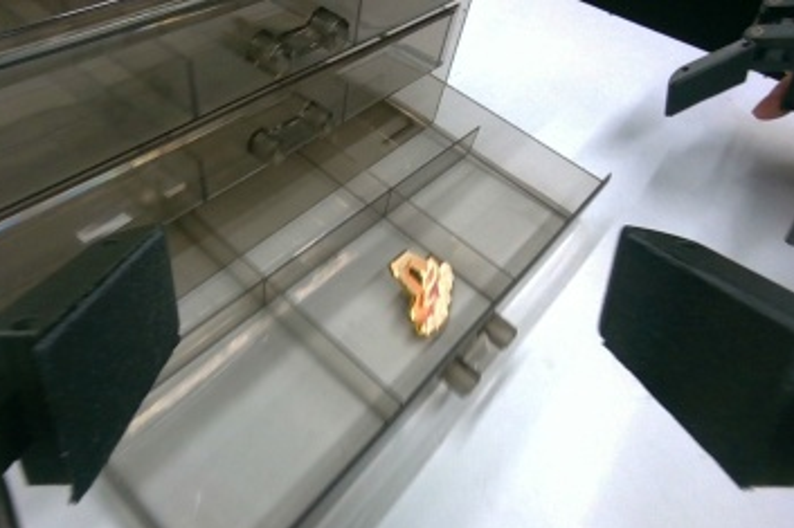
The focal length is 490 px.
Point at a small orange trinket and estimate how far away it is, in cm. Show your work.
Location: (421, 295)
Opposite edges: (414, 253), (442, 322)
Apparent size = sqrt((442 - 414)^2 + (322 - 253)^2) = 74 px
True size ≈ 3.0 cm
Distance = focal length * true size / apparent size = 490 * 3.0 / 74 = 19.9 cm
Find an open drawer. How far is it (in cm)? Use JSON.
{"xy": [507, 203], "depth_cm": 24.7}
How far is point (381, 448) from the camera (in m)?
0.163
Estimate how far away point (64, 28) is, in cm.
10.4
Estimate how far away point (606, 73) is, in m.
0.349
